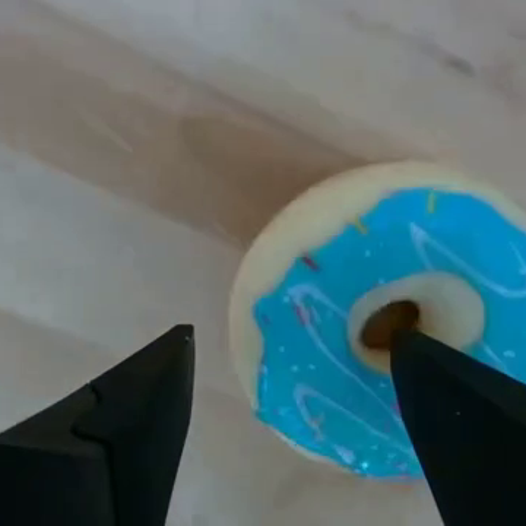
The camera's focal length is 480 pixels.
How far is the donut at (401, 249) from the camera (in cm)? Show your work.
Real span ≈ 7.8 cm
Opposite edges: (259, 415), (520, 209)
Span in the image = √((520 − 259)² + (415 − 209)²) = 333 px
Distance from the camera = focal length × real span ÷ span in the image = 480 × 7.8 ÷ 333 = 11.2 cm
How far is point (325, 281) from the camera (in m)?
0.106
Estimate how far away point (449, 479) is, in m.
0.081
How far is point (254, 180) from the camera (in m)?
0.129
